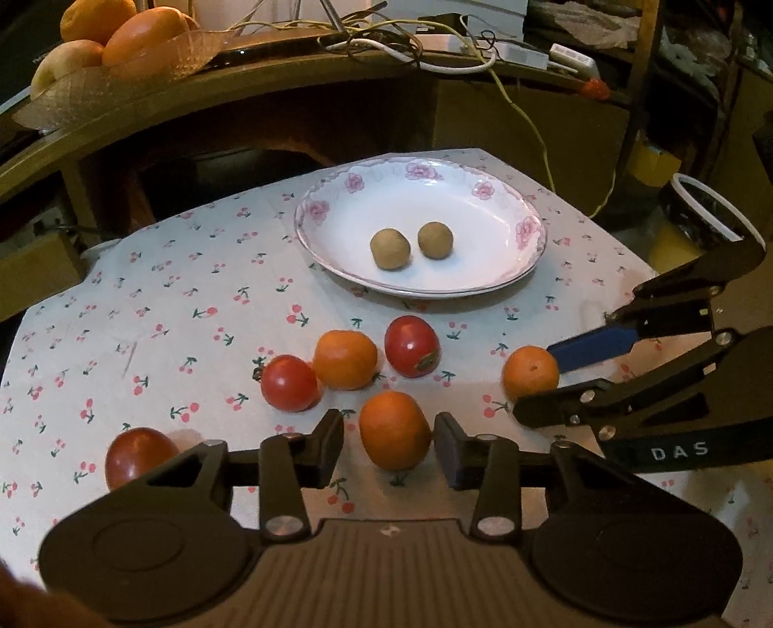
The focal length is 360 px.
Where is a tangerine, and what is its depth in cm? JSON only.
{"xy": [394, 430], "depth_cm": 13.9}
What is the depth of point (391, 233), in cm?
23.6
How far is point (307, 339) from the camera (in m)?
0.214
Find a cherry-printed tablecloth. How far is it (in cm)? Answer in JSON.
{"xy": [160, 290], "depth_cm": 24.0}
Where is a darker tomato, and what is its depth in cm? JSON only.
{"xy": [138, 453], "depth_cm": 12.2}
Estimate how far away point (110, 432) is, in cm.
16.1
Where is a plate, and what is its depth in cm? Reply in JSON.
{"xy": [524, 227], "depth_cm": 25.7}
